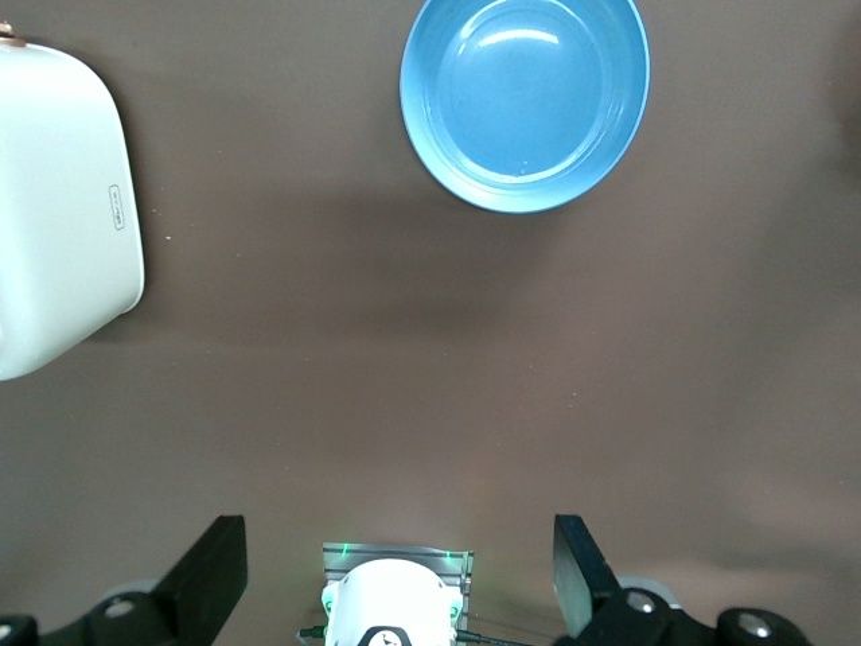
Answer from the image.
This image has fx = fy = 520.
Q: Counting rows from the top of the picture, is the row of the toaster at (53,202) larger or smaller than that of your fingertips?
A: smaller
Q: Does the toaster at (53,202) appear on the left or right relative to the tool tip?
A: left
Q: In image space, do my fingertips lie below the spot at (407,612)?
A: no
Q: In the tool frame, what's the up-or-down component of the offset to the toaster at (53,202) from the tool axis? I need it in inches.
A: up: 5.3 in
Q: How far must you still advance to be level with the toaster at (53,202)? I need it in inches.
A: about 8.4 in
